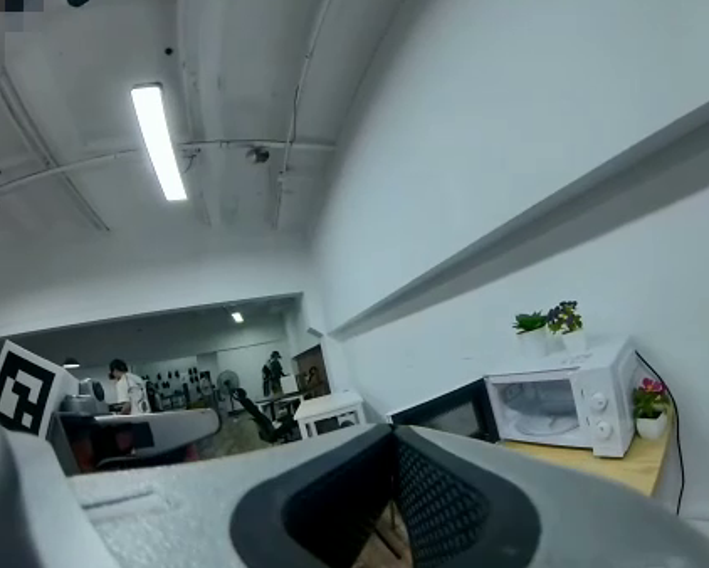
Depth reading at the spot at x=548, y=294? Tell me briefly.
The depth of the spot at x=548, y=294 is 0.80 metres.
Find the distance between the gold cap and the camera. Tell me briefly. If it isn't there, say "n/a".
n/a
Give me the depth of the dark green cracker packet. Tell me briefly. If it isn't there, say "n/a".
n/a
is there a microwave here
True or false?
True.
